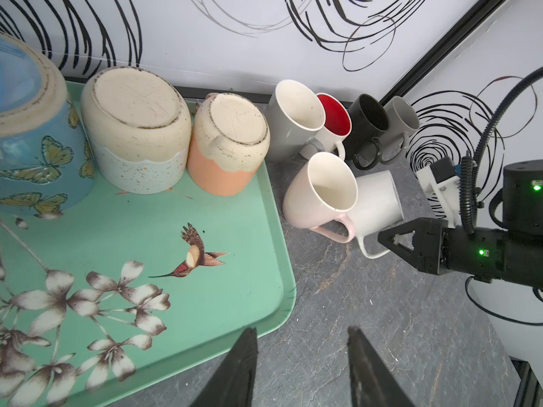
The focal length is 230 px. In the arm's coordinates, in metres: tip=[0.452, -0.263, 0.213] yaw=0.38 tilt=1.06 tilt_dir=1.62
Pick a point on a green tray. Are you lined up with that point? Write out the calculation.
Green tray: at (226, 310)
Going straight down, the gripper lands at: (210, 337)
Gap right in the picture ≈ 0.012 m
Gap up in the picture ≈ 0.025 m
Picture right, in the arm's axes = (cos(yaw), sin(yaw)) = (cos(0.38), sin(0.38)) = (0.929, 0.371)
Picture up, in the arm's axes = (-sin(yaw), cos(yaw)) = (-0.371, 0.929)
Move = gap right × picture right + gap up × picture up = 0.012 × (0.929, 0.371) + 0.025 × (-0.371, 0.929) = (0.002, 0.028) m
Target = tip + move = (0.452, -0.263) + (0.002, 0.028) = (0.454, -0.235) m
Distance to move = √(0.002² + 0.028²) = 0.028 m
Lined up (within 0.02 m)? 0.028 ≥ 0.02, so no
